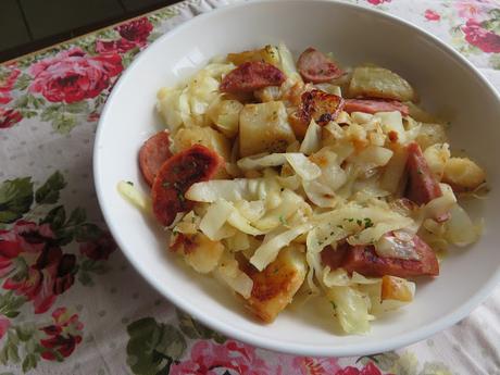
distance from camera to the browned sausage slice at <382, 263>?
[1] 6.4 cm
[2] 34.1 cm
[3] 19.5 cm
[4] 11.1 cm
2
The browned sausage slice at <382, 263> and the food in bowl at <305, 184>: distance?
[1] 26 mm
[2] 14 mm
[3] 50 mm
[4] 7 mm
3
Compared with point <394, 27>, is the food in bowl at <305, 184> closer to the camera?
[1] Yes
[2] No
1
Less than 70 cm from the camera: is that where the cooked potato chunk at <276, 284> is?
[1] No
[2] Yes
2
